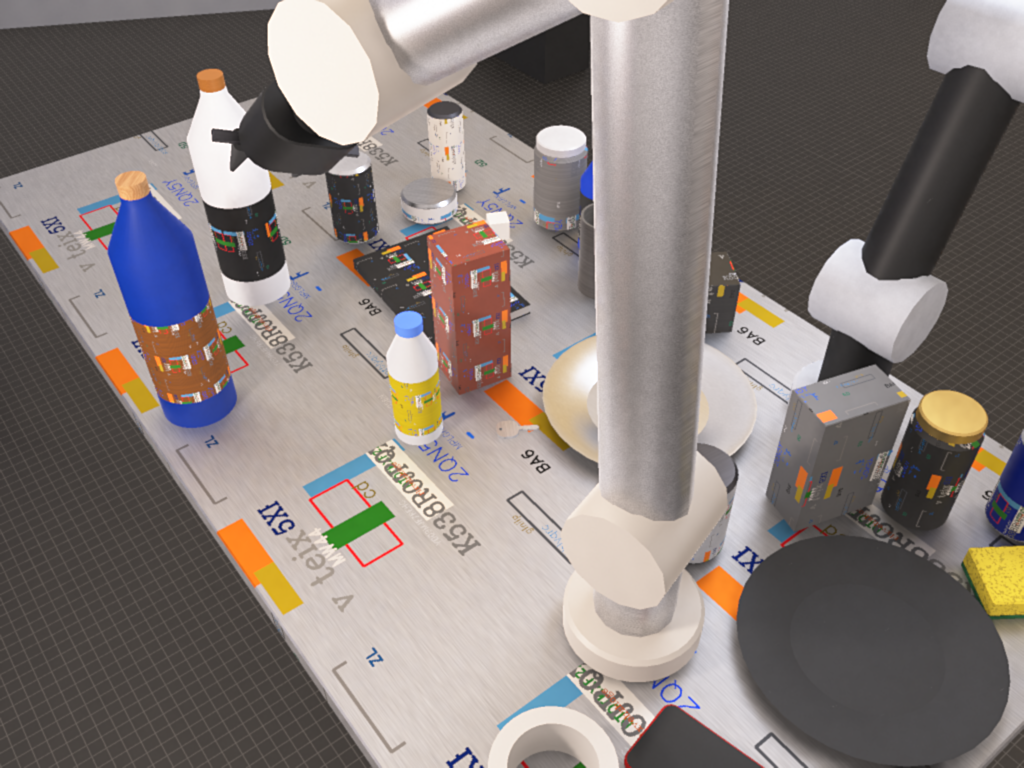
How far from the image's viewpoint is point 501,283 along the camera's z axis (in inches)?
43.66

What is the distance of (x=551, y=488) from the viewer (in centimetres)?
108.0

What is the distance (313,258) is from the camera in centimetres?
140.4

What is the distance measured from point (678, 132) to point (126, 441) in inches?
75.35

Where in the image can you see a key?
[511, 429]

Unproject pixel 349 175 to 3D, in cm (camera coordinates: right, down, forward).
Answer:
(-22.5, -28.9, 134.7)

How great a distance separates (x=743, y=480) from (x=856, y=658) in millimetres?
236

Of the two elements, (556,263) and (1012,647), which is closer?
(1012,647)

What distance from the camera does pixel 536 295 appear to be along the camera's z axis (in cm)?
133.6

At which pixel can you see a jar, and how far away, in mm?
(558, 177), 1381 mm

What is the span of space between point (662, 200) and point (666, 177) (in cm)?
1.6

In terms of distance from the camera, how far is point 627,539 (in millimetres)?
781

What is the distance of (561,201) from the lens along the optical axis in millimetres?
1408

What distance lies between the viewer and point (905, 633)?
0.936m

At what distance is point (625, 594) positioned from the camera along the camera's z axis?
0.828m

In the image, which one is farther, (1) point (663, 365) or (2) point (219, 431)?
(2) point (219, 431)

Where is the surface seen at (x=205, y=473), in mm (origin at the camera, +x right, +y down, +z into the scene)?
(-347, 101, 1100)

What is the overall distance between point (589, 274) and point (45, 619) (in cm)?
128.2

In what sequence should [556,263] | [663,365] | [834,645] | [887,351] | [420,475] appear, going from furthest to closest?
1. [556,263]
2. [420,475]
3. [887,351]
4. [834,645]
5. [663,365]
